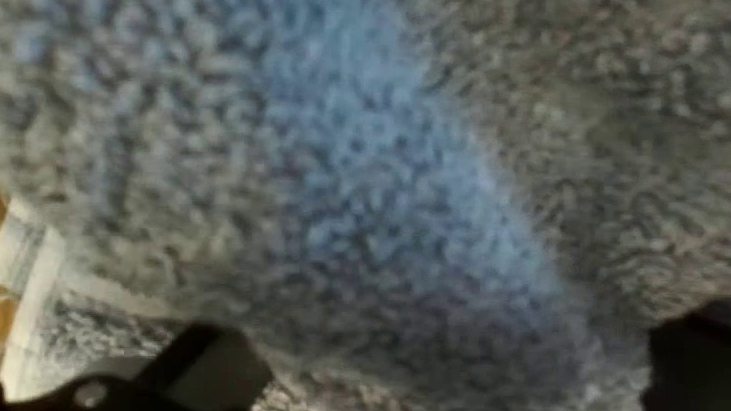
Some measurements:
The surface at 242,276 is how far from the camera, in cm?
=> 12.1 cm.
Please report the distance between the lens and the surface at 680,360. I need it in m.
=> 0.143 m.
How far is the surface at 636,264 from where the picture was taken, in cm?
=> 13.2 cm.
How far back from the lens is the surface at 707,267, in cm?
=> 13.0 cm.
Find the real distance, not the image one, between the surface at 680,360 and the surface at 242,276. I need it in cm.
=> 8.5 cm.
